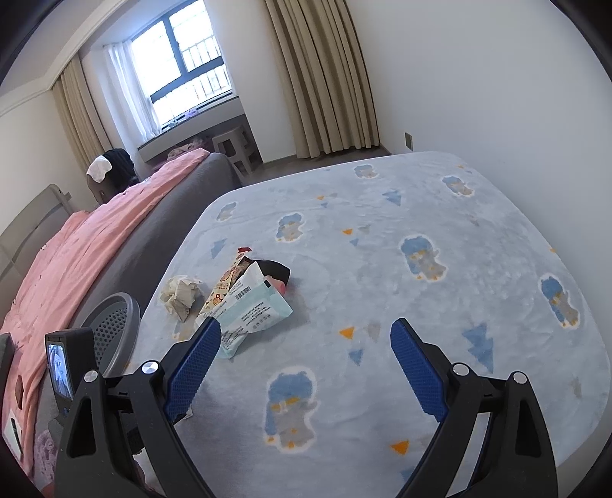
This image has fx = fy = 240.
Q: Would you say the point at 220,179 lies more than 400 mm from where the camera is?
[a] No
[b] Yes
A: [b] Yes
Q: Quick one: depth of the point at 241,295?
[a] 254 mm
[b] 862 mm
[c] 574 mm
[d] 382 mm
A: [a] 254 mm
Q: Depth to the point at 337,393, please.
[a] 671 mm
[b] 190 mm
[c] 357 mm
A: [b] 190 mm
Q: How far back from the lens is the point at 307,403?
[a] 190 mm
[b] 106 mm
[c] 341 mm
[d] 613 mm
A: [a] 190 mm
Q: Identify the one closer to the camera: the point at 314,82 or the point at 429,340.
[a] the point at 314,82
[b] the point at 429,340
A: [b] the point at 429,340
